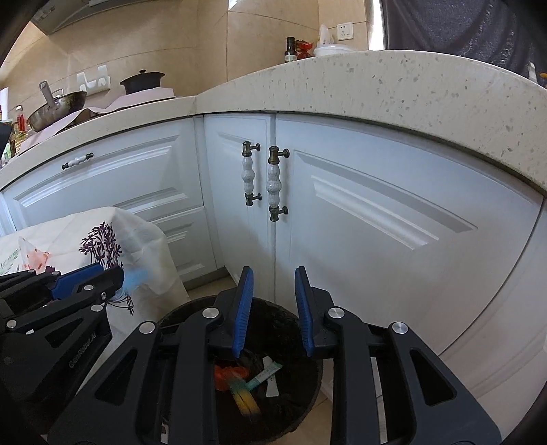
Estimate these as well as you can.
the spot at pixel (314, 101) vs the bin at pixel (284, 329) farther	bin at pixel (284, 329)
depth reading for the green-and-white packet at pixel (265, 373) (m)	0.328
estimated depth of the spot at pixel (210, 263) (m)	0.850
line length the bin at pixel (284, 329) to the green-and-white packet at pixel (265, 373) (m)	0.113
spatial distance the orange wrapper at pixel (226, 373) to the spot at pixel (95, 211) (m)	0.381
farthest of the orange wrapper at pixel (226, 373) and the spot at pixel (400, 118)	orange wrapper at pixel (226, 373)
